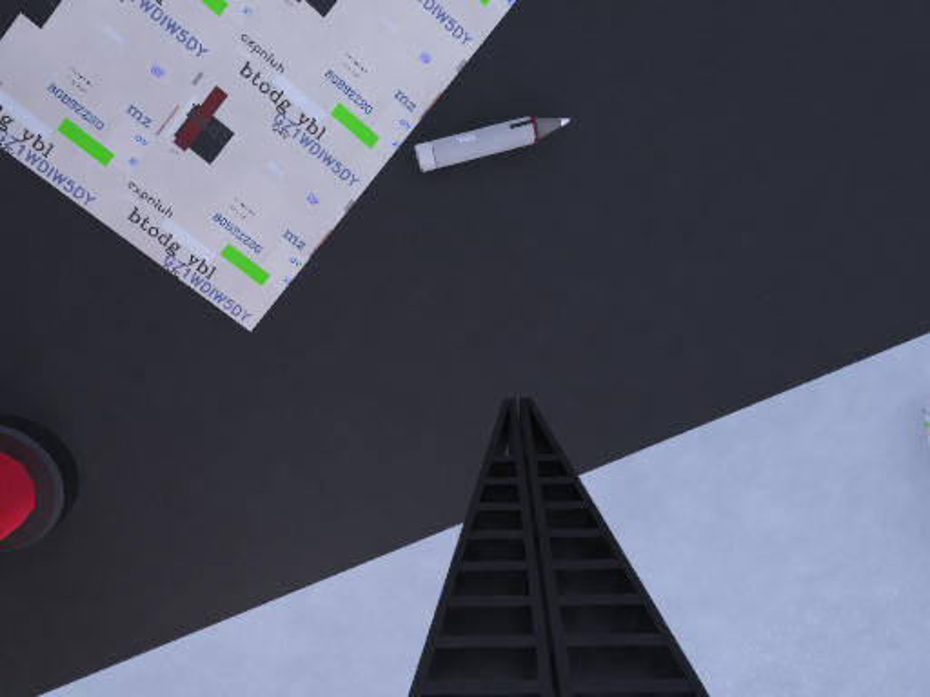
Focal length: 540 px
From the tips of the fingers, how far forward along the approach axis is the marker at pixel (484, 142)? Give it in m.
0.257
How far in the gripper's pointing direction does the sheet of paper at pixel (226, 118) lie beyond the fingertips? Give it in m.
0.259
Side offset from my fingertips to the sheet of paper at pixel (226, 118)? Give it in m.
left by 0.162
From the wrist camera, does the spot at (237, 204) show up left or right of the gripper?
left
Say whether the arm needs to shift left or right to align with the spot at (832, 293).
right
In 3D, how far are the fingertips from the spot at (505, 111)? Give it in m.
0.284
